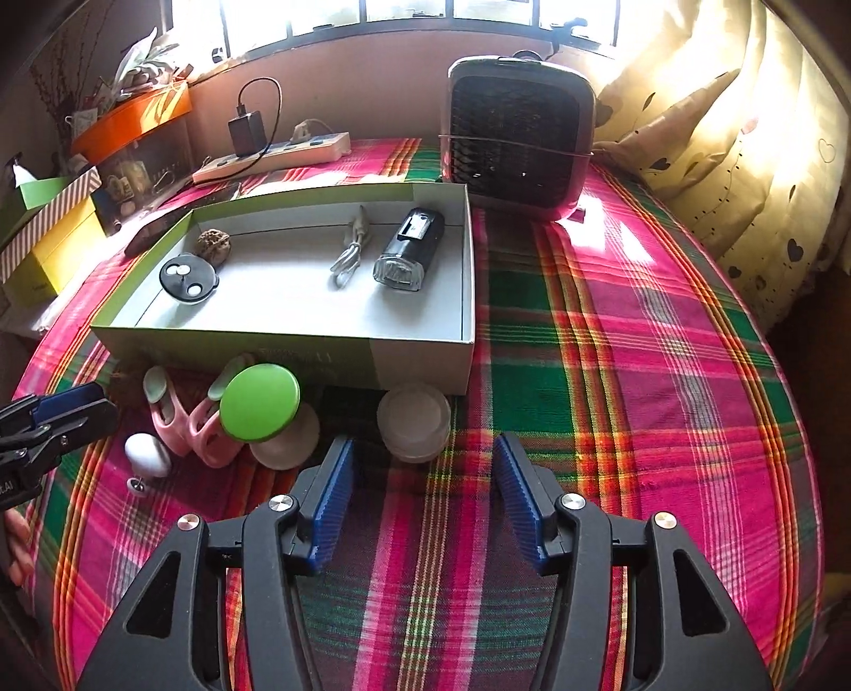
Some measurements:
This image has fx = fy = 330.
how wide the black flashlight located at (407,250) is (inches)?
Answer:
Maybe 1.0in.
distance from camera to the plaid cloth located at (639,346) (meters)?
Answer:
About 0.156m.
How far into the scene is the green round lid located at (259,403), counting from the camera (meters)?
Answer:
0.104m or so.
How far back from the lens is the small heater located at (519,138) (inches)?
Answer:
7.4in from the camera.
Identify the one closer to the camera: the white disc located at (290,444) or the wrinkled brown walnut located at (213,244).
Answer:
The white disc is in front.
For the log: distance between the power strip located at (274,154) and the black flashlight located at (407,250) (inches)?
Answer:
Around 13.2in.
